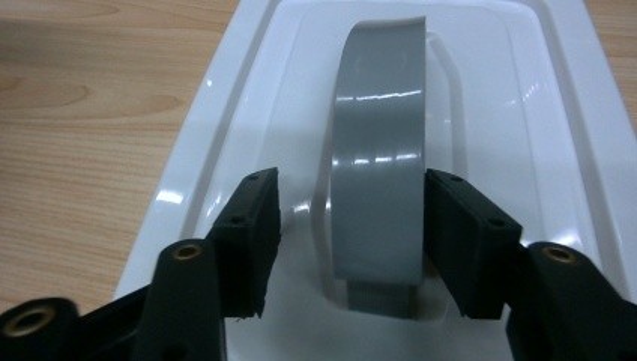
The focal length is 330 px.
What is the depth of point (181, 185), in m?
0.13
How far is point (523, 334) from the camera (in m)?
0.06
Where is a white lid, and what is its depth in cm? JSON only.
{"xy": [528, 151], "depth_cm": 13.2}
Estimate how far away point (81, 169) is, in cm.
14.2
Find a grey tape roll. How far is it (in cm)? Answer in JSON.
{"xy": [379, 187], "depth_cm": 9.4}
